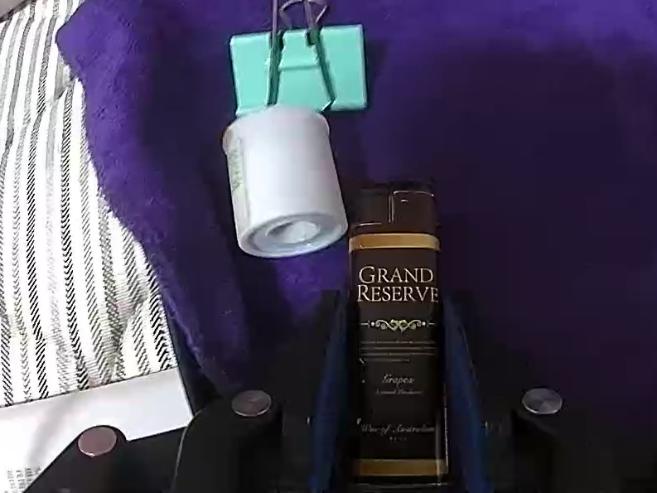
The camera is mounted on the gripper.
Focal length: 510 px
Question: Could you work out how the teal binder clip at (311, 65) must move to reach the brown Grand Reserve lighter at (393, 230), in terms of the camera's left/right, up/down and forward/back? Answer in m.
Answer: 0.026 m right, 0.048 m down, 0.026 m back

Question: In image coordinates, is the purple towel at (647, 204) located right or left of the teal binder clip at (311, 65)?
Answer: Right

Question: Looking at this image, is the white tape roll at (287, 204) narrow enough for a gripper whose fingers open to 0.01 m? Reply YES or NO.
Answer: NO

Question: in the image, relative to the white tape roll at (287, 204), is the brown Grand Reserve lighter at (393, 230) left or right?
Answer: Right

